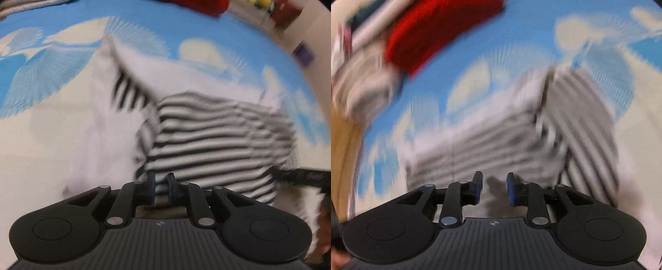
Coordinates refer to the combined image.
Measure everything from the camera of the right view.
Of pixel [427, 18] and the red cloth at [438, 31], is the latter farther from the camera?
yep
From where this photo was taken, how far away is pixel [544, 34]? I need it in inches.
12.8 inches.
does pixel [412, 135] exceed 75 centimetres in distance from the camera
nope
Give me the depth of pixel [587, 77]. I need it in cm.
Roughly 21.8 centimetres.
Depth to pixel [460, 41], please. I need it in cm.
The depth is 55.6 centimetres.
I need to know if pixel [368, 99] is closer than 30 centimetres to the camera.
nope
